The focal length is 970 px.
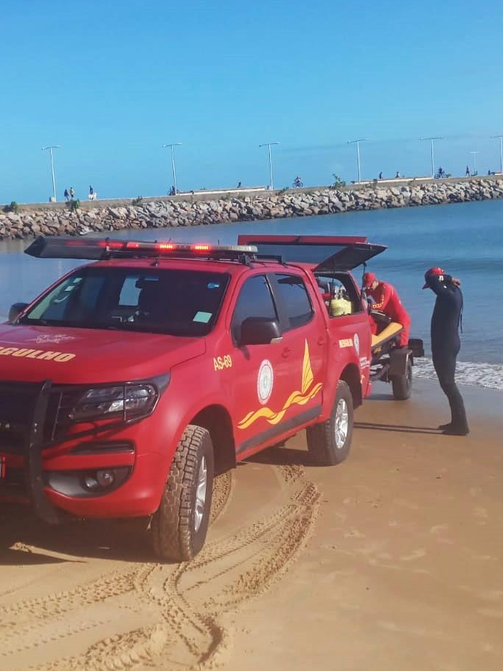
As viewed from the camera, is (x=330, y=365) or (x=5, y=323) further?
(x=330, y=365)

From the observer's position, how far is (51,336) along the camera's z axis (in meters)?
6.20

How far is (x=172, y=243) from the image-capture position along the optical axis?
7.53m

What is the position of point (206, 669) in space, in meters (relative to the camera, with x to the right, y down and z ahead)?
(-0.21, 1.52, 4.41)

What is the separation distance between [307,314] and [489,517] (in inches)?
83.7

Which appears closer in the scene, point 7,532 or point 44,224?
point 7,532

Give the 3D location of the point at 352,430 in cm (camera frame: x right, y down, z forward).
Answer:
(94, 89, 907)

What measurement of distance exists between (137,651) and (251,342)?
2.45 metres

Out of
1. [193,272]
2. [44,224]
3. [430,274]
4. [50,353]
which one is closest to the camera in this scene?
[50,353]

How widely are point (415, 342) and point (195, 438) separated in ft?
21.7

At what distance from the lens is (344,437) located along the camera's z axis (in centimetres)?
869

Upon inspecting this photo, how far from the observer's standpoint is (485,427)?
10.3 metres

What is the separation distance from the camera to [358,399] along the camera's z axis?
9348mm

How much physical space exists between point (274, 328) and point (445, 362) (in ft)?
14.5

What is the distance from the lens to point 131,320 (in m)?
6.61

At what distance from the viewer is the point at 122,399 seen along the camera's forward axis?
5.37m

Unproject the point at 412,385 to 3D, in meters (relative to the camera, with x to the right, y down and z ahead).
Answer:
(2.13, 0.67, 12.95)

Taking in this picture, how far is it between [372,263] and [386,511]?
3512 centimetres

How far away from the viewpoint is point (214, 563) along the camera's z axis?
5.88 metres

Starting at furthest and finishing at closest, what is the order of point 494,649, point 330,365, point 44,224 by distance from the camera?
point 44,224 → point 330,365 → point 494,649

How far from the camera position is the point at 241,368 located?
6.52 metres

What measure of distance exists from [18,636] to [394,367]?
7606 mm

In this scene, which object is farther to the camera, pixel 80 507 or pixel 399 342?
pixel 399 342
